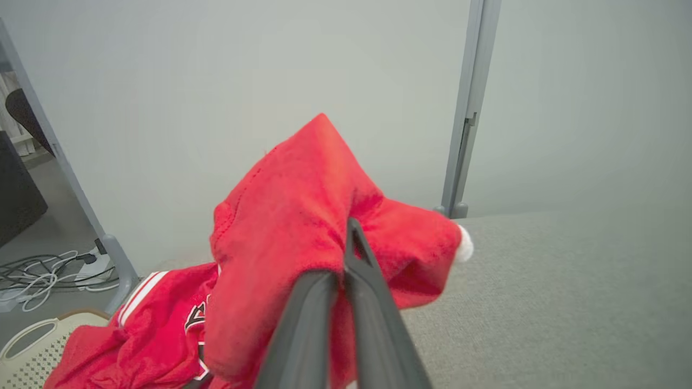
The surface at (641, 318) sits 0.272 m from the camera.
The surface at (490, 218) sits 0.492 m from the camera.
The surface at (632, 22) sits 0.588 m from the camera.
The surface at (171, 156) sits 0.644 m from the camera.
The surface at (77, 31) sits 0.499 m from the camera.
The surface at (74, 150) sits 0.610 m from the camera.
